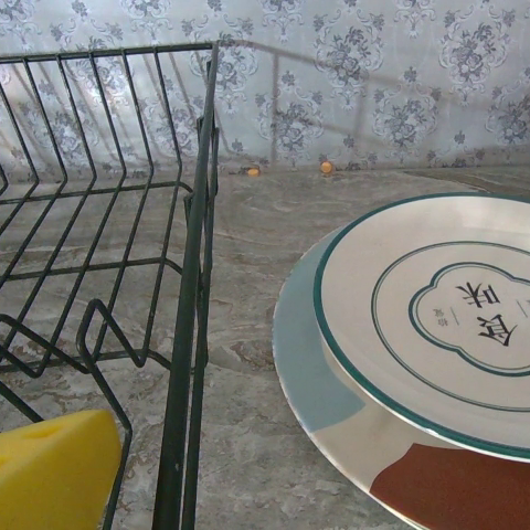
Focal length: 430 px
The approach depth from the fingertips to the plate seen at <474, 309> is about 0.14 m.
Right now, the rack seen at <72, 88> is 0.45 m from the gripper tips.
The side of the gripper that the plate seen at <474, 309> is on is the right.
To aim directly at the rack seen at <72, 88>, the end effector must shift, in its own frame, up.
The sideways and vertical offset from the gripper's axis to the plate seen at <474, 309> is 0.09 m to the right and 0.06 m down.
